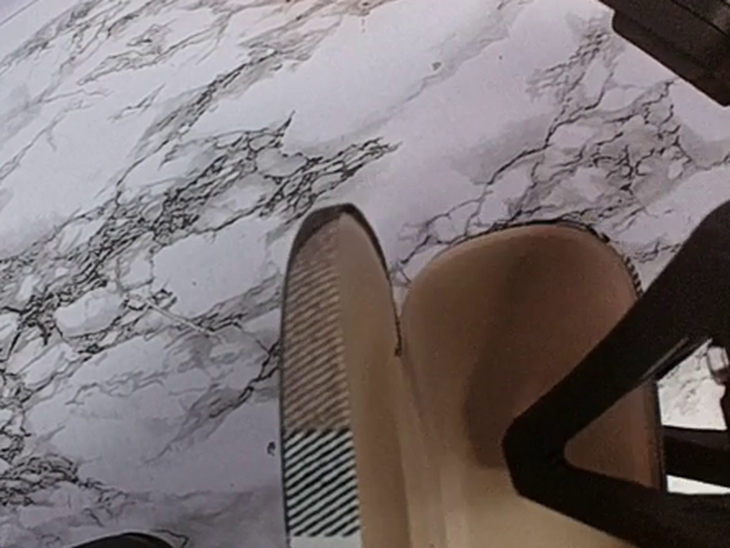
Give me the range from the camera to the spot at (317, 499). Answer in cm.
7.6 cm
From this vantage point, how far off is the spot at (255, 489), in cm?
19.8 cm
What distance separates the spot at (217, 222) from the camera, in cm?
25.1 cm
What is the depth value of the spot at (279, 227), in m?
0.245 m
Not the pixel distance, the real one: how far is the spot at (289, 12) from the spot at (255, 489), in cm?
26.5 cm
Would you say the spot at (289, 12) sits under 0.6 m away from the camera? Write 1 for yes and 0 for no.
1
